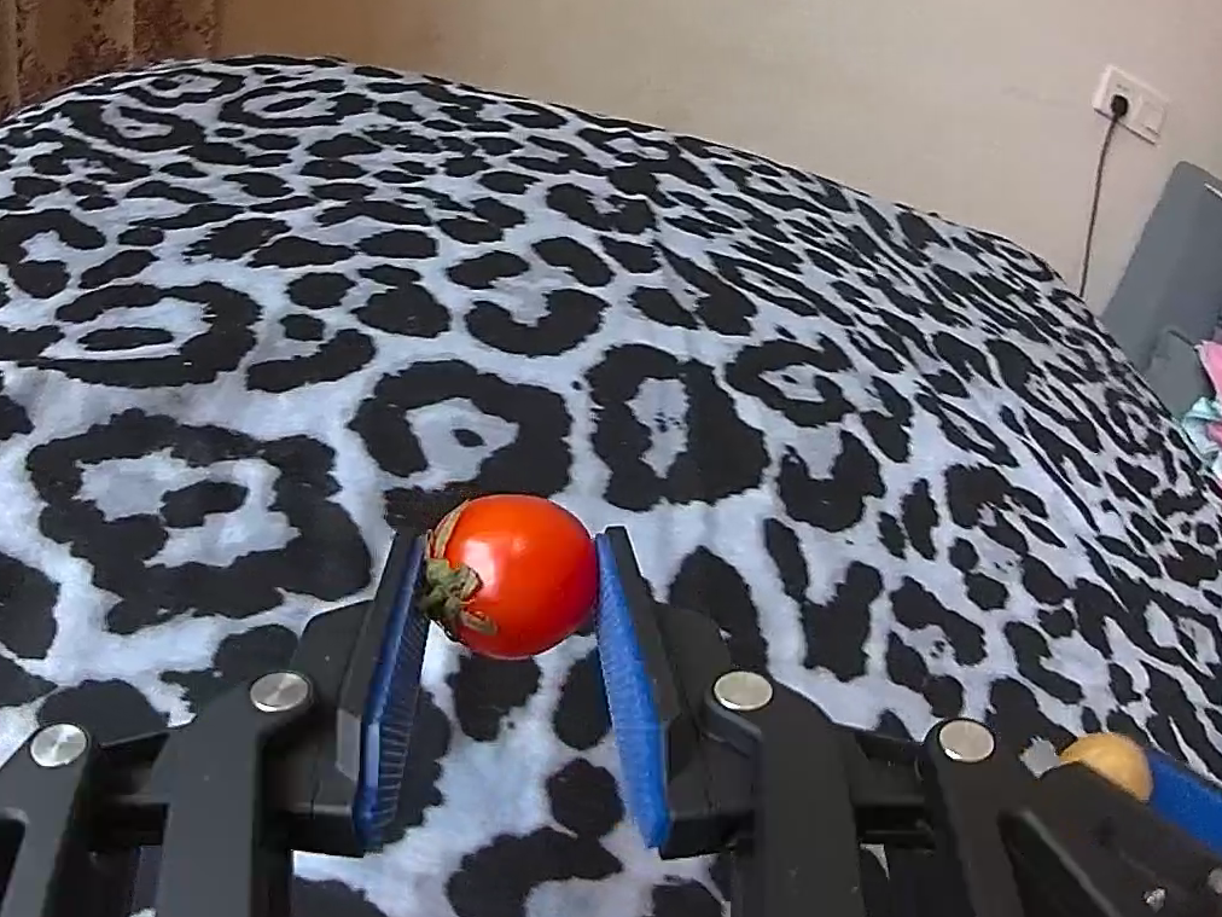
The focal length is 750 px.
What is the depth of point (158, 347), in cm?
22.2
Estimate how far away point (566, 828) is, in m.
0.144
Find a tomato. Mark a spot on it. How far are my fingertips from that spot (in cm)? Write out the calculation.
Where the fingertips would meet: pixel (507, 554), depth ≈ 13.1 cm
Tomato: pixel (516, 575), depth ≈ 11.0 cm
Forward = object depth - fingertip depth = 11.0 - 13.1 = -2.1 cm
Right of the fingertips ≈ 0.1 cm
Down from the fingertips ≈ -0.2 cm
Distance = √(forward² + right² + down²) = √((-2.1)² + 0.1² + (-0.2)²) = 2.1 cm
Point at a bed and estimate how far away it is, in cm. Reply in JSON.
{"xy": [181, 398], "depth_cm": 21.0}
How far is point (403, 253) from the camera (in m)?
0.302
